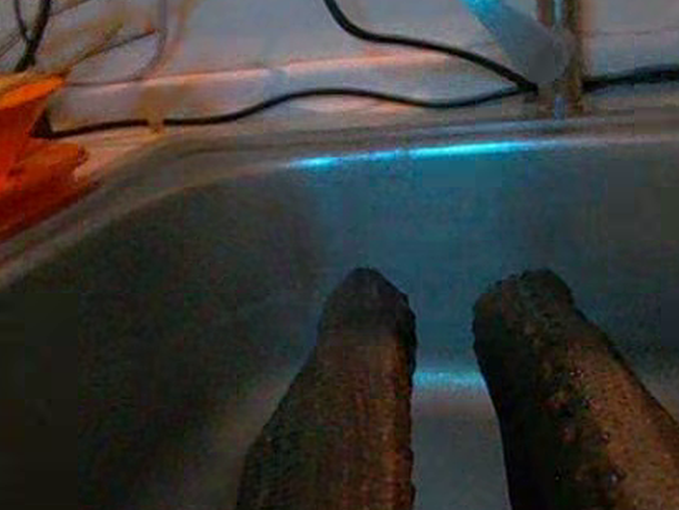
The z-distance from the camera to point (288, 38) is 49.2 centimetres.
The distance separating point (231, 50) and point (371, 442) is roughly 48.4 centimetres.
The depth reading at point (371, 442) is 6.4 centimetres.
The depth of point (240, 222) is 42.2 centimetres.
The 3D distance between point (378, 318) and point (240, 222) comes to 34.4 centimetres.
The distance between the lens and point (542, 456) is 6.7 centimetres.
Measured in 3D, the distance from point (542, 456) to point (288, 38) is 46.4 centimetres.
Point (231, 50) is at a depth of 50.8 centimetres.
